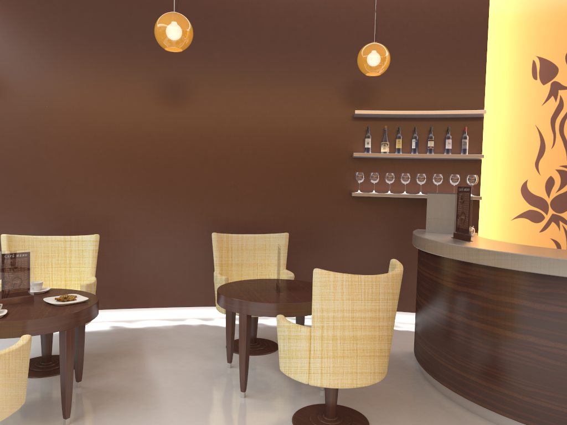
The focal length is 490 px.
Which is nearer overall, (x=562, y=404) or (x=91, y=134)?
(x=562, y=404)

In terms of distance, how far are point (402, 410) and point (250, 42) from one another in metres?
3.97

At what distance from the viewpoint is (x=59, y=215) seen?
500 cm

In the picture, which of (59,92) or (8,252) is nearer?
(8,252)

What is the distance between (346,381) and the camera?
8.86 feet

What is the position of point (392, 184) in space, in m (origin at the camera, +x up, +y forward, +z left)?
(0.31, 5.41, -1.20)

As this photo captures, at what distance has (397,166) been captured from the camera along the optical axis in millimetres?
5389

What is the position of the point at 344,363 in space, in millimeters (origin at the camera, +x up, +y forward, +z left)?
(-827, 2682, -331)

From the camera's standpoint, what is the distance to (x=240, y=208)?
543 centimetres

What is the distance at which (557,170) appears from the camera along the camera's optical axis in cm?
553

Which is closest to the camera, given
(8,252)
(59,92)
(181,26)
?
(8,252)

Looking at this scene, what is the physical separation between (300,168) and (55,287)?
274 centimetres

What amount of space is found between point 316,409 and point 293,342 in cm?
71

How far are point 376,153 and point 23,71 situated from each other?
3.63m

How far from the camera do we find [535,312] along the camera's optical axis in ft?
9.35

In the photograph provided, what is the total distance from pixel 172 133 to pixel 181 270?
1482mm

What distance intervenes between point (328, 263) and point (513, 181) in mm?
2393

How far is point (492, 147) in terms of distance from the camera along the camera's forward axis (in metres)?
5.84

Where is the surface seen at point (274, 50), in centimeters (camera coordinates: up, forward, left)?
(177, 537, 9)

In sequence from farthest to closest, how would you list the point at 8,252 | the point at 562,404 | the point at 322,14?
the point at 322,14
the point at 8,252
the point at 562,404

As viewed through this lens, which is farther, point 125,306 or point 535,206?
point 535,206

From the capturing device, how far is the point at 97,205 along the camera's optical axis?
511cm

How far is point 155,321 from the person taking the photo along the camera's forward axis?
5.17 m
